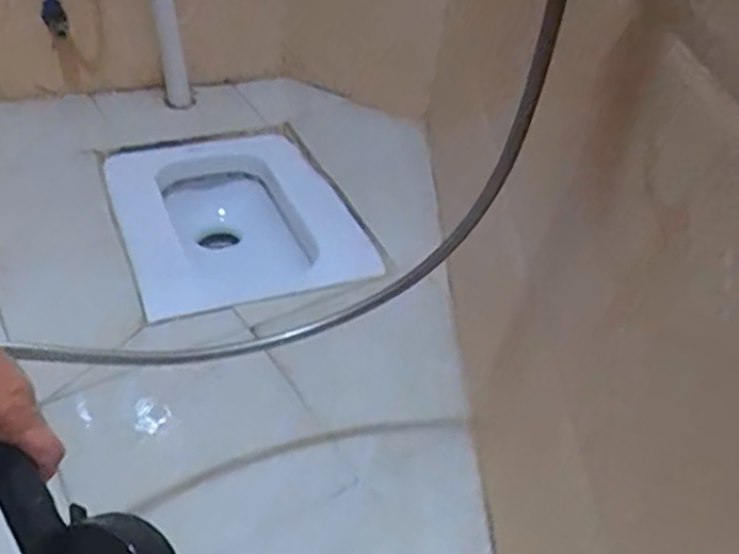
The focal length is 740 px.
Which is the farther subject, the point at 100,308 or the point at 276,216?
the point at 276,216

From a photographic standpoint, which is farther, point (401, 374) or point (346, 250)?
point (346, 250)

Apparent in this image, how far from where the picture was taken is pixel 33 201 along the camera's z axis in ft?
4.23

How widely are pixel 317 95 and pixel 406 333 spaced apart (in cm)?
63.7

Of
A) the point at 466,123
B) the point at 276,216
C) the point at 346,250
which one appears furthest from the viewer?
the point at 276,216

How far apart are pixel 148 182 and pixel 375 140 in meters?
0.41

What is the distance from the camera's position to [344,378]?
941 millimetres

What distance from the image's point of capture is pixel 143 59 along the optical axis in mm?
1371

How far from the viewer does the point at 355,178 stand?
138.7 centimetres

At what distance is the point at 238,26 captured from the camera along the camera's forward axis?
141.3 centimetres

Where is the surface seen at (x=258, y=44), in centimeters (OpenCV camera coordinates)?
(-21.6, -45.3, 142.4)

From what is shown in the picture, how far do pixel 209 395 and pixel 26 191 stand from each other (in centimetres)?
63.8

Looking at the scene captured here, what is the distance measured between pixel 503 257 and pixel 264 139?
69.2 cm

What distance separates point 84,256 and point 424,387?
0.63 m

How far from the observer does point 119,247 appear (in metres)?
1.17

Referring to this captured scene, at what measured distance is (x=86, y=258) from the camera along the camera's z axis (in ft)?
3.90

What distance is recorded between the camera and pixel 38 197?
1296 mm

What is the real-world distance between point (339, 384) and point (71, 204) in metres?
0.65

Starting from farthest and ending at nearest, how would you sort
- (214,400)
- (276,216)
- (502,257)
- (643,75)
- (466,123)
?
1. (276,216)
2. (466,123)
3. (214,400)
4. (502,257)
5. (643,75)

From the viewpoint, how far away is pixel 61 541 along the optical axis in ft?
1.22

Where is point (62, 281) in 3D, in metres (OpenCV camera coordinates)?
(-0.507, 0.008, 1.195)

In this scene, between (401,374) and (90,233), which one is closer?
(401,374)

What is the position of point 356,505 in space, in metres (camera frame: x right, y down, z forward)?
(-0.015, 0.261, 0.839)
